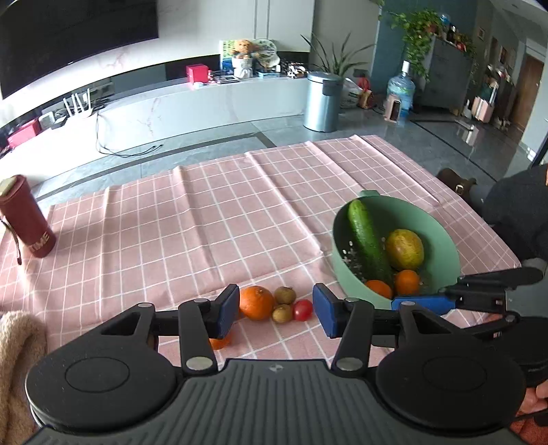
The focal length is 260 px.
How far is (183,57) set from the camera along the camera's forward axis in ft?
4.586

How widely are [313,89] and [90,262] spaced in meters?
1.596

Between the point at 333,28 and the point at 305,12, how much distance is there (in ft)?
1.042

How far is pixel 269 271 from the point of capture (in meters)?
0.366

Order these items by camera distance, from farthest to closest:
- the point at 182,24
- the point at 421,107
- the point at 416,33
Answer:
1. the point at 421,107
2. the point at 416,33
3. the point at 182,24

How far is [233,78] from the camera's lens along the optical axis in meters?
1.555

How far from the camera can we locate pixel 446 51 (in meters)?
1.834

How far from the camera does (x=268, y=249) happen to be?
1.301ft

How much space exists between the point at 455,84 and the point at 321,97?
2349 mm

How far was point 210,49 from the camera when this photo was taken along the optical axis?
4.712 feet

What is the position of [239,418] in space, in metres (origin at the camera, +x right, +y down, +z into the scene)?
(-0.007, 0.038, 0.040)

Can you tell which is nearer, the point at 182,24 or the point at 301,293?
the point at 301,293

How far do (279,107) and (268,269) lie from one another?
66.79 inches

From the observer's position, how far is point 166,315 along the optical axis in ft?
0.307

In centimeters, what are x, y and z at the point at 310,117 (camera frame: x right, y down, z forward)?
(24.5, -76.2, 163.1)

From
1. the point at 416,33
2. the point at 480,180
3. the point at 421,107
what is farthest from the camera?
the point at 421,107

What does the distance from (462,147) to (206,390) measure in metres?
2.748

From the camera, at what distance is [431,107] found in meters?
2.572

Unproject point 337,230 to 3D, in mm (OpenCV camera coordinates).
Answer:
(84, 2, 336)

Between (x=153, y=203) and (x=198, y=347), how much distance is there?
18.04 inches

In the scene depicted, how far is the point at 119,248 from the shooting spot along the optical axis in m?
0.377

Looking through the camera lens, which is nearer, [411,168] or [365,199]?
[365,199]

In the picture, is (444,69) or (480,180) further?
(444,69)
